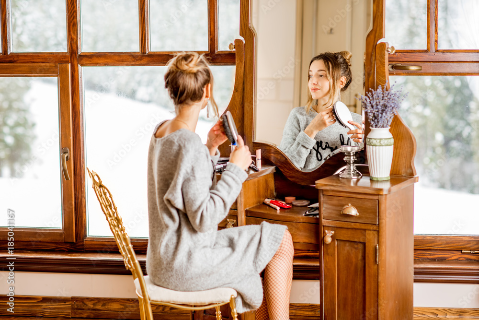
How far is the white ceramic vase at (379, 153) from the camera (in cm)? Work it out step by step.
Edges: (379, 127), (379, 180)
Physical span ≈ 21.3 cm
Span in the image = 180 - 127 = 53 px
Focal length ≈ 940 px
Distance = focal length · physical span / span in the image = 940 · 21.3 / 53 = 377.8 cm
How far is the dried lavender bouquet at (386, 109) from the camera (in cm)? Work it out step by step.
Edges: (359, 95), (407, 95)
Physical span ≈ 19.4 cm
Span in the image = 407 - 359 = 48 px
Distance = focal length · physical span / span in the image = 940 · 19.4 / 48 = 379.9 cm
